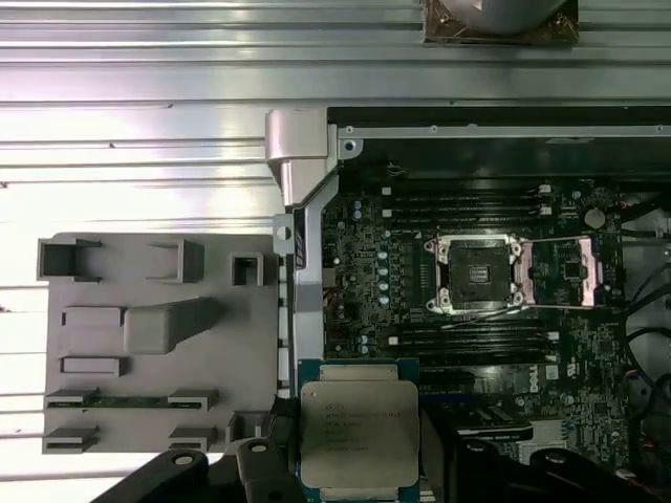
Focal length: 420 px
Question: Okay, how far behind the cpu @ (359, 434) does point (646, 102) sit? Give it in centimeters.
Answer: Roughly 28.0 centimetres.

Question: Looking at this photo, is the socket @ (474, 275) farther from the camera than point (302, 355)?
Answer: Yes.

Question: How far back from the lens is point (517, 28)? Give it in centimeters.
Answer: Roughly 41.2 centimetres.

